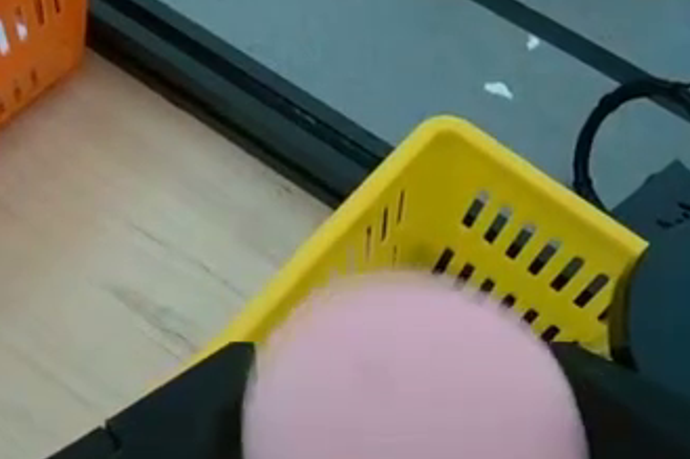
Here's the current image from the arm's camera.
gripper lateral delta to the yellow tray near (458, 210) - right: 2 cm
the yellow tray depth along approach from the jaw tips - 7 cm
